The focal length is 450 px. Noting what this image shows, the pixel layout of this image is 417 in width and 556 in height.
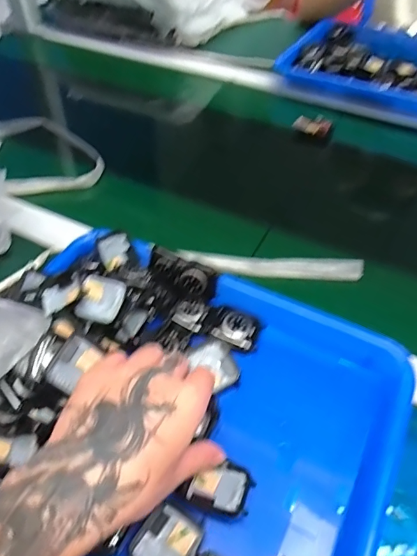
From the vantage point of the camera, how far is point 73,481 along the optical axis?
0.233 metres

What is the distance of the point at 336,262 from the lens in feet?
1.490

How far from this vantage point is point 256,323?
398mm

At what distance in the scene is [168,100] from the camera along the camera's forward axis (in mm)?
834

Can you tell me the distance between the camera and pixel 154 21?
74.3cm

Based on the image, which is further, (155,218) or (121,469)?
(155,218)

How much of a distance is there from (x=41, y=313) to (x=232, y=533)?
224mm

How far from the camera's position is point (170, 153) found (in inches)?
85.55

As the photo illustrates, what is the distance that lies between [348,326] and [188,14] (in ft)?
2.031

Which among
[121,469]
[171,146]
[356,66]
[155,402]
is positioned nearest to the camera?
[121,469]

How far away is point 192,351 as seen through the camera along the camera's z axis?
38.9cm

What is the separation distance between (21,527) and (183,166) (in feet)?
7.210

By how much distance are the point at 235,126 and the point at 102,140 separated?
2.686ft

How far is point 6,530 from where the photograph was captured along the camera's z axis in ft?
0.737

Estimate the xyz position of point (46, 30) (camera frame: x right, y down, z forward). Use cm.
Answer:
(-30.9, -47.2, 83.5)

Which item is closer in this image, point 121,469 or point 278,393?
point 121,469

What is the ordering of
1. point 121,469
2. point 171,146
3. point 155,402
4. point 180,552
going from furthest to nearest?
point 171,146, point 180,552, point 155,402, point 121,469

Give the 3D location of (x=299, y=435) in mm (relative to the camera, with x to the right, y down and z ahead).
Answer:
(69, 118, 349)

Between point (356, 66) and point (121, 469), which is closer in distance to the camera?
point (121, 469)

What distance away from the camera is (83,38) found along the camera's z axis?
83.0 cm

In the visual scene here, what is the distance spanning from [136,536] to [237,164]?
2082 millimetres

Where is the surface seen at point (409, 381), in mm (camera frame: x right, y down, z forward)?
(154, 79, 351)

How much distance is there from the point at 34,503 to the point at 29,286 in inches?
8.31
